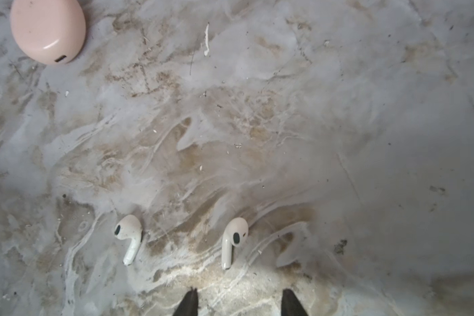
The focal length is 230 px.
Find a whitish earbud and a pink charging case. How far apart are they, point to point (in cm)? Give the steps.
Whitish earbud: pixel (236, 230), depth ≈ 13.8 cm
Pink charging case: pixel (48, 19), depth ≈ 14.7 cm
Offset across the image ≈ 17.6 cm
Depth offset = 14.7 - 13.8 = 0.9 cm
Straight-line distance = sqrt(offset across the image^2 + depth offset^2) = sqrt(17.6^2 + 0.9^2) = 17.6 cm
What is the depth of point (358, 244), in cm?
13.0
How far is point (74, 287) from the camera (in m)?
0.168
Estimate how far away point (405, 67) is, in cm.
12.5
